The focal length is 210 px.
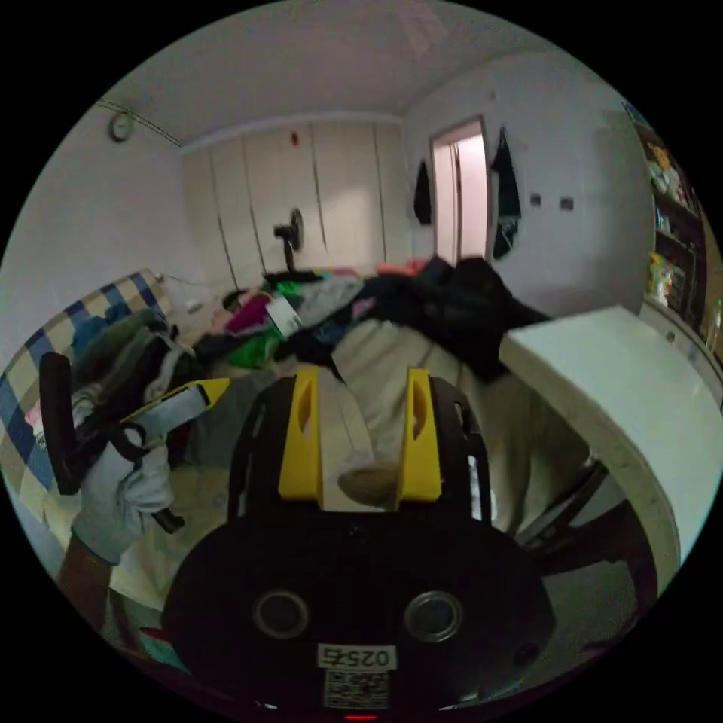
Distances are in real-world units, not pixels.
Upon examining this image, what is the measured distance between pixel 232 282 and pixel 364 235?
2125 millimetres

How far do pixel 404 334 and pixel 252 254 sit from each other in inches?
122.80

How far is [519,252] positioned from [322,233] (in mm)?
2544

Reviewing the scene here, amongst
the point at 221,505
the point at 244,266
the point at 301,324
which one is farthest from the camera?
the point at 244,266

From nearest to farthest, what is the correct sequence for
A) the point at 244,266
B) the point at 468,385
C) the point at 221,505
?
the point at 221,505
the point at 468,385
the point at 244,266

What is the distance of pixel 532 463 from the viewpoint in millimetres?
310

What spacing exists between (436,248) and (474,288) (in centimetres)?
250.0

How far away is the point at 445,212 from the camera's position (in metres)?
2.242

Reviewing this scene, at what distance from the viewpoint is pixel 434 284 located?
64.1cm

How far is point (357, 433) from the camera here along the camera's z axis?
1.209 feet

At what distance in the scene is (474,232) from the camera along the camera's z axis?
7.130 feet

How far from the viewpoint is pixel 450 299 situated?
1.819ft

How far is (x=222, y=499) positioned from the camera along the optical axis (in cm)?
28.2

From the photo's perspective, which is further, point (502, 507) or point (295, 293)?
point (295, 293)

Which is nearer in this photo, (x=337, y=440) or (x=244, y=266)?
(x=337, y=440)

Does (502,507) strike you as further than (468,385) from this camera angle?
No

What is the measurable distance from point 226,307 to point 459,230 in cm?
296.4

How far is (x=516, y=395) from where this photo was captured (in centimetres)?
41.1

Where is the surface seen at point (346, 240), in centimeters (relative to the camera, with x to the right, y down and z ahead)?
(-26.5, -192.0, 283.1)

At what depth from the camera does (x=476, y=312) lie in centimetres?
50.6

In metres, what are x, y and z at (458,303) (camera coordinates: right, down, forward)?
(0.263, -0.184, 0.541)

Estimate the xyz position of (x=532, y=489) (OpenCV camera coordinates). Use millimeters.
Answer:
(311, 219, 277)

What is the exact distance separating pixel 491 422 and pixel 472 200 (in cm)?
293.6
